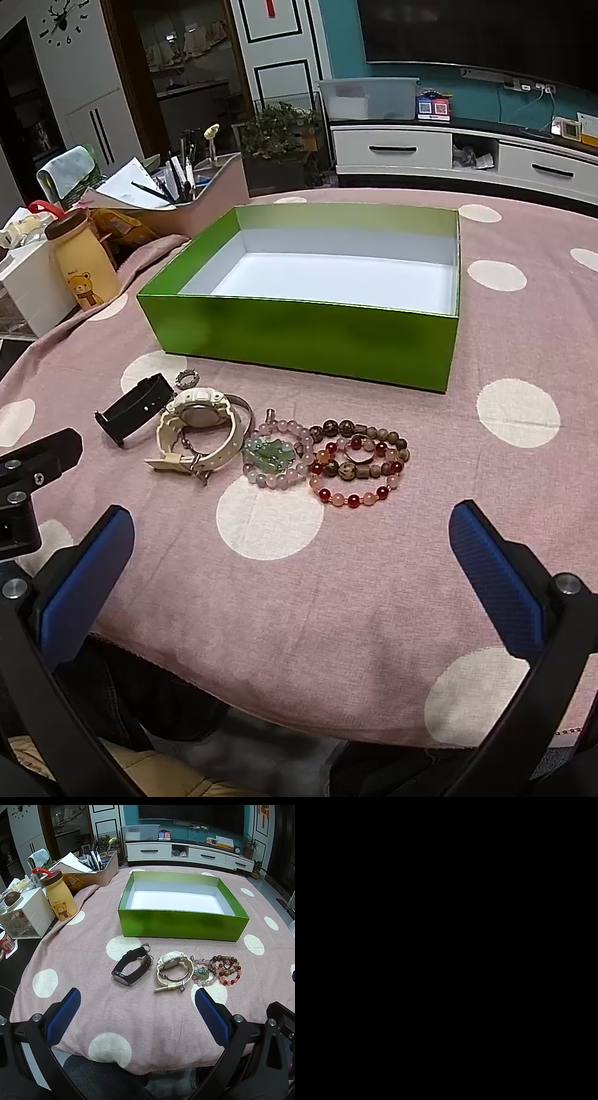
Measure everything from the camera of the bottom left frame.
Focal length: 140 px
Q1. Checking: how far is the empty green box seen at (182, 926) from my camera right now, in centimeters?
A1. Depth: 26.9 centimeters.

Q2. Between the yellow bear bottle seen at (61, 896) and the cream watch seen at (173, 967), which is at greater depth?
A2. Looks like the yellow bear bottle.

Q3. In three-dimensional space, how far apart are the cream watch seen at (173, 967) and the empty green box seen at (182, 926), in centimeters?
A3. They're about 8.3 centimeters apart.

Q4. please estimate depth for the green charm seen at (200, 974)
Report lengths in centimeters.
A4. About 23.2 centimeters from the camera.

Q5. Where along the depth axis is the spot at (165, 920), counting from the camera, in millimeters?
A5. Its depth is about 260 millimeters.

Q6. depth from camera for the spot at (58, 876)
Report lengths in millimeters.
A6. Estimated at 262 millimeters.

